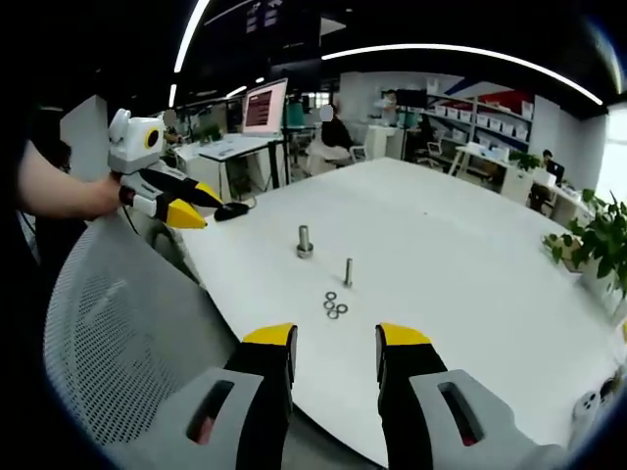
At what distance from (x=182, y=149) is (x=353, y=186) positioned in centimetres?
314.1

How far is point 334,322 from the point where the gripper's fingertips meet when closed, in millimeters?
179

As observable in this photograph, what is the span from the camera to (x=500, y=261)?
1.251 ft

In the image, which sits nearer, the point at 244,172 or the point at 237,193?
the point at 237,193

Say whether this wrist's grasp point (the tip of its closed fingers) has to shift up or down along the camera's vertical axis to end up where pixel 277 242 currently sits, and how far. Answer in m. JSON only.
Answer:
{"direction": "up", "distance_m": 0.035}

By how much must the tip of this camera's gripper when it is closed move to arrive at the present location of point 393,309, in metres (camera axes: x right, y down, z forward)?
(0.092, 0.067, 0.177)

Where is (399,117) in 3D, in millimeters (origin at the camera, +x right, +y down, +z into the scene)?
(1402, -2286, 3480)

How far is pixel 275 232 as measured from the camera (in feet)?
1.623

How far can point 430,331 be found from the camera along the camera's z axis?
0.263 meters

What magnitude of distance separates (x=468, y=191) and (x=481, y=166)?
3889 millimetres

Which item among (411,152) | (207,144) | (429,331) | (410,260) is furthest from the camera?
(411,152)

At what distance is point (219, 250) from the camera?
1.426 ft

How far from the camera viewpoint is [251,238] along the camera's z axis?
47.7cm

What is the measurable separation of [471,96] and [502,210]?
15.679 feet

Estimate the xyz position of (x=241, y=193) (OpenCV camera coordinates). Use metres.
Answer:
(-1.003, -0.463, 2.222)

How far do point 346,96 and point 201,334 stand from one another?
6644 mm

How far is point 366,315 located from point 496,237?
48.5 cm

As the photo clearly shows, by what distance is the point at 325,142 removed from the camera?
250.9 centimetres

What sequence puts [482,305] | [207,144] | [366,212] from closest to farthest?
[482,305]
[366,212]
[207,144]

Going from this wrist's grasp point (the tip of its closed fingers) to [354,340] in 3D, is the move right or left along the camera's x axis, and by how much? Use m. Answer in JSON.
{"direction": "right", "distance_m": 0.025}

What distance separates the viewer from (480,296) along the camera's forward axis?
0.306 m

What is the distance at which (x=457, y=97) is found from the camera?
3418 mm

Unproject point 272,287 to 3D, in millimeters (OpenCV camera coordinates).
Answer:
(-98, 95, 348)

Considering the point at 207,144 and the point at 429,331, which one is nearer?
the point at 429,331

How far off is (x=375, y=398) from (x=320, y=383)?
0.071 meters

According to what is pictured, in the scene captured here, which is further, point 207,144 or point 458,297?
point 207,144

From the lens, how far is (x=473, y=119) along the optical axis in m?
3.341
